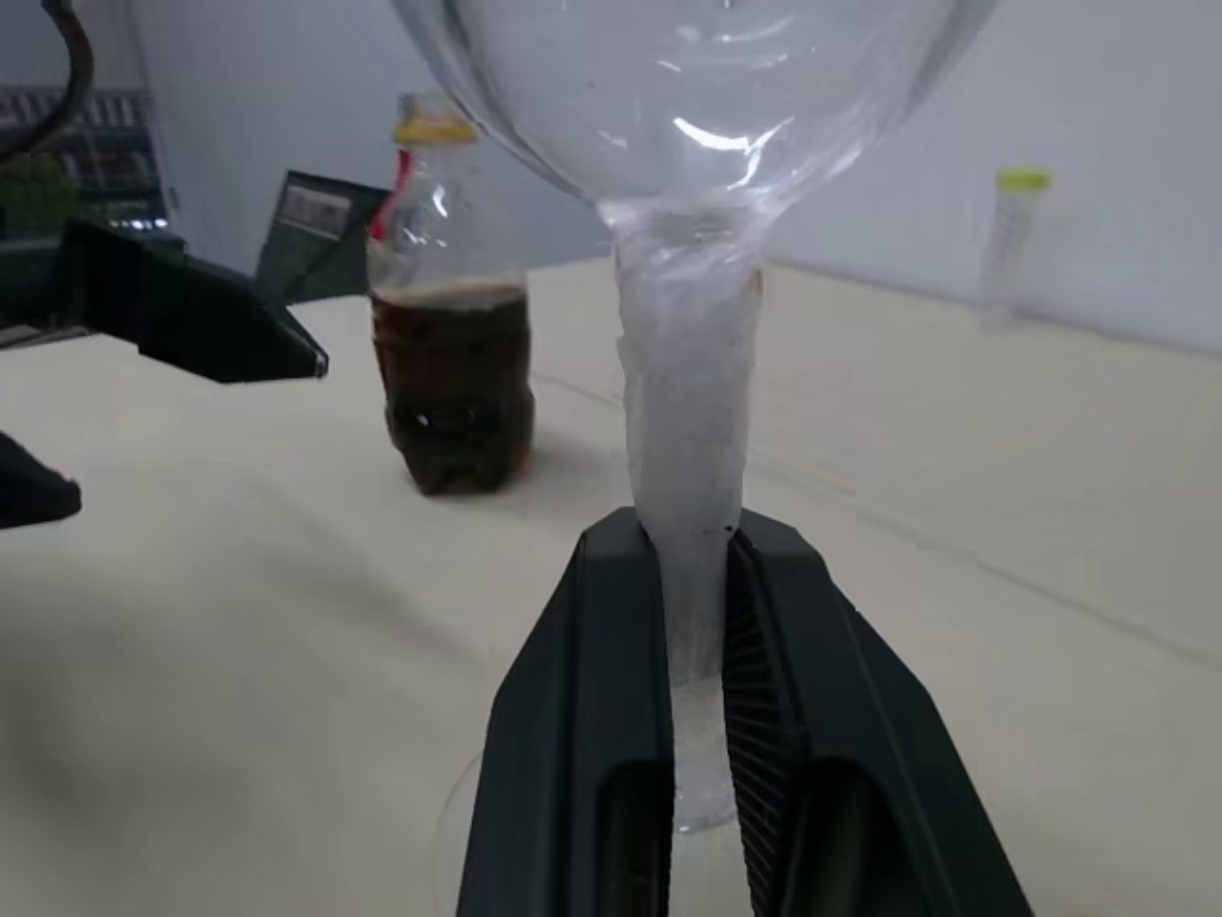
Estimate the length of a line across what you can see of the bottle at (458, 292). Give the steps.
Real size ≈ 6.0 cm
Edge pixels: (371, 300), (525, 287)
Apparent size = √((525 − 371)² + (300 − 287)²) = 155 px
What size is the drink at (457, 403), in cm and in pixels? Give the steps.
Real size ≈ 8.3 cm
Edge pixels: (448, 285), (464, 491)
Apparent size = √((464 − 448)² + (491 − 285)²) = 207 px
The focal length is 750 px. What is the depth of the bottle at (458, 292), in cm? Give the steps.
Distance from the camera = focal length × real size / apparent size = 750 × 6.0 / 155 = 29.0 cm
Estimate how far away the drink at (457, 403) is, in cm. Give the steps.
Distance from the camera = focal length × real size / apparent size = 750 × 8.3 / 207 = 30.1 cm
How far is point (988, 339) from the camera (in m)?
0.497
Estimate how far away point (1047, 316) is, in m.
0.544
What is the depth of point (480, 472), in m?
0.309
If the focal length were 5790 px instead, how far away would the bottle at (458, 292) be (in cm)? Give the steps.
Distance from the camera = focal length × real size / apparent size = 5790 × 6.0 / 155 = 224.1 cm
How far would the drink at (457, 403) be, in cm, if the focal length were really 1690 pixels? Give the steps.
Distance from the camera = focal length × real size / apparent size = 1690 × 8.3 / 207 = 67.8 cm
